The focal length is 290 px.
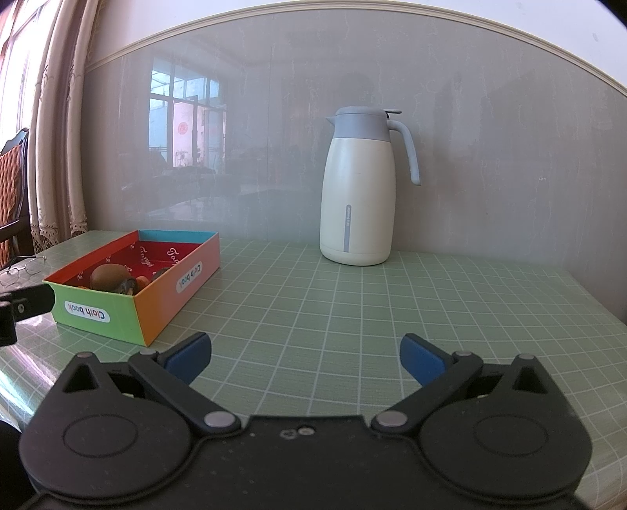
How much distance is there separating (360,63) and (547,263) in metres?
0.608

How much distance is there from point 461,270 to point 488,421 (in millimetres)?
481

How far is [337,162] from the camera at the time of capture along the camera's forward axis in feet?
1.478

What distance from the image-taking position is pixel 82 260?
32.2cm

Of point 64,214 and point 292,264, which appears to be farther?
point 64,214

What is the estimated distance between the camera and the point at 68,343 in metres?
0.234

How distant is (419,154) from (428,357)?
515mm

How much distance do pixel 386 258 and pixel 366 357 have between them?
0.265 meters

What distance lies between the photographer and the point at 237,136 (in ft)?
1.876

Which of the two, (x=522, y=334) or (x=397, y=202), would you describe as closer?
(x=522, y=334)

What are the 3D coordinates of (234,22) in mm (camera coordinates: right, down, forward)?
(-167, -562, 476)

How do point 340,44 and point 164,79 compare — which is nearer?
point 340,44

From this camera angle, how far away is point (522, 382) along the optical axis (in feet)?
0.229

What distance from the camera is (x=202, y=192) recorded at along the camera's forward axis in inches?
24.76

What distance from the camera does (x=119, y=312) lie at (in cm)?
24.0

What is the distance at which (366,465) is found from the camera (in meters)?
0.044

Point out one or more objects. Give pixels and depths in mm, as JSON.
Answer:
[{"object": "tabletop", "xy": [353, 314], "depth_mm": 341}]

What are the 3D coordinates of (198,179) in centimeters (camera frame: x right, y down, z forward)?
(-25.1, -20.6, 61.9)
